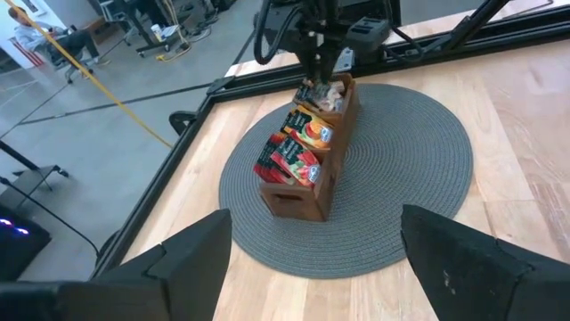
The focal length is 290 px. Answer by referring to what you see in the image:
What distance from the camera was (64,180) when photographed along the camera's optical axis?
249.1cm

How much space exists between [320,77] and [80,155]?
3061mm

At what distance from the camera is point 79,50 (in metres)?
4.49

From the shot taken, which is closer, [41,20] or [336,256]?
[336,256]

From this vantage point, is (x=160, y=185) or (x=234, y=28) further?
(x=234, y=28)

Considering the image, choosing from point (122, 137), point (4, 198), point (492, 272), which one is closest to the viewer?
point (492, 272)

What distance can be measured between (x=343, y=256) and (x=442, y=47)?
0.41 meters

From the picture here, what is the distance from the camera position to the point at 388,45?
1.892 ft

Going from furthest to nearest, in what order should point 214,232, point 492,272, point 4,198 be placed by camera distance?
point 4,198 > point 214,232 > point 492,272

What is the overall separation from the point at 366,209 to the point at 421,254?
278 millimetres

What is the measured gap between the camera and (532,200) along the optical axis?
30.1 cm

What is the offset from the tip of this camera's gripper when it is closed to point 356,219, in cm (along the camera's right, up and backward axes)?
(7.5, -5.0, -24.4)

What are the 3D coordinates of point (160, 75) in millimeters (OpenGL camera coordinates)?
(-1569, 1093, -3557)

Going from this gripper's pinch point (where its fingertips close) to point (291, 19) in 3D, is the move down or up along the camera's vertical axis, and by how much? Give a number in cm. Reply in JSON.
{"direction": "up", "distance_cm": 17.6}

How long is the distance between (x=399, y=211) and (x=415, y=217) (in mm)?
269

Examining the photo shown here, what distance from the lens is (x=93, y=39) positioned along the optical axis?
477.7cm

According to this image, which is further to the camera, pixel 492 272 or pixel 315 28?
pixel 315 28

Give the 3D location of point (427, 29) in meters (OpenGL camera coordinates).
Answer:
(0.292, 0.279, -0.597)

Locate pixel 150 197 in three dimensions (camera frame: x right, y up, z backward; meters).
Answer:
(-0.239, -0.059, -0.500)

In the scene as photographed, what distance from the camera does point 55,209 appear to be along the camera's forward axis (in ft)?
7.29

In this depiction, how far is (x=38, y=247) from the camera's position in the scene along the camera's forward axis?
1.90m

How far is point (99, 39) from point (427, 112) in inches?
233.69

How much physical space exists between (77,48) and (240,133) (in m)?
5.30

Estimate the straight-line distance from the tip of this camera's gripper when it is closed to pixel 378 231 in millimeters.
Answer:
252

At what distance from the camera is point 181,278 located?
0.07 meters

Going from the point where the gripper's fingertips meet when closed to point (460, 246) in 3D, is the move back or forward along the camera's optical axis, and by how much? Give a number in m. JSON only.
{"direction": "back", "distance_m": 0.038}

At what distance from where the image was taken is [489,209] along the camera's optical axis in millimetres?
309
